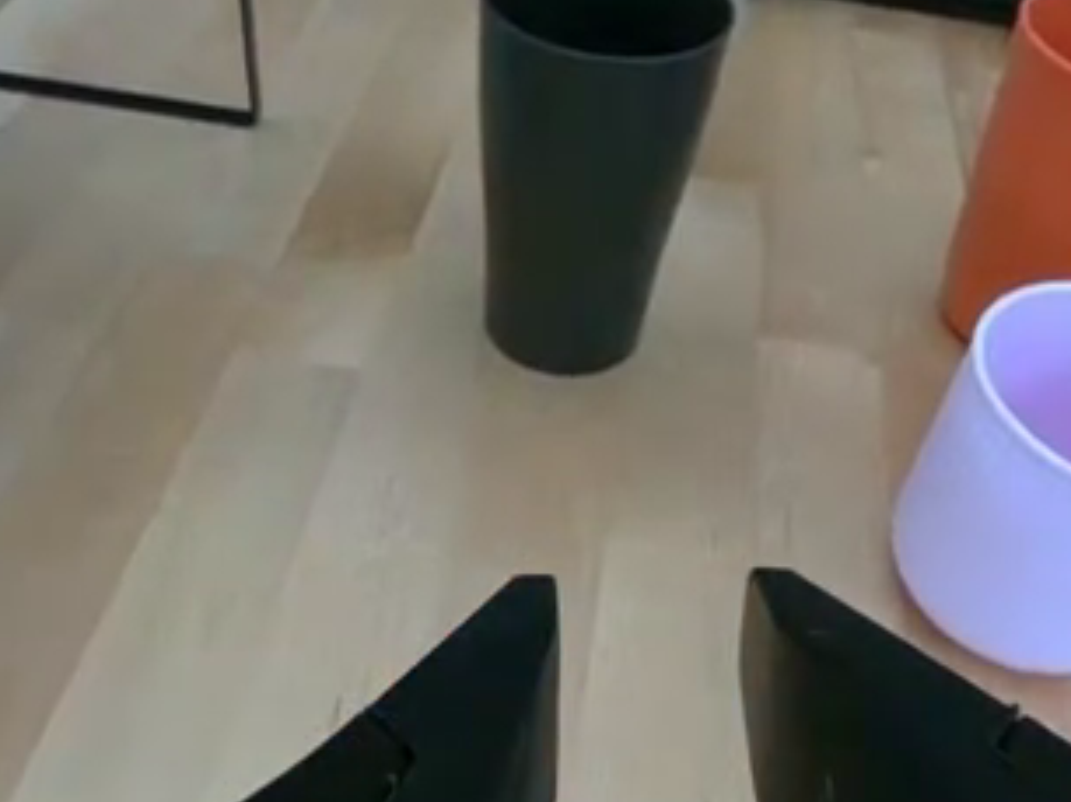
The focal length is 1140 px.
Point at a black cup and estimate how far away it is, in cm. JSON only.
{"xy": [603, 12], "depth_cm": 37.3}
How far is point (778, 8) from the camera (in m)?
0.64
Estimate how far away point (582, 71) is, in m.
0.32
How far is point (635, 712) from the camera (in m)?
0.33
